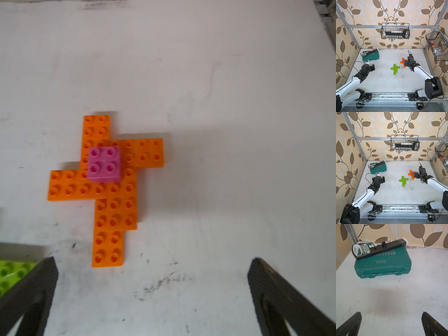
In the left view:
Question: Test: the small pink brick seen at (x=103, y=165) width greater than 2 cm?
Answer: Yep

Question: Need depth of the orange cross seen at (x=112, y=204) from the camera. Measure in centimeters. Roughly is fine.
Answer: Roughly 20 cm from the viewpoint.

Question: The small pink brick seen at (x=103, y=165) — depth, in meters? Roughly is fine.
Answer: 0.20 m, roughly.

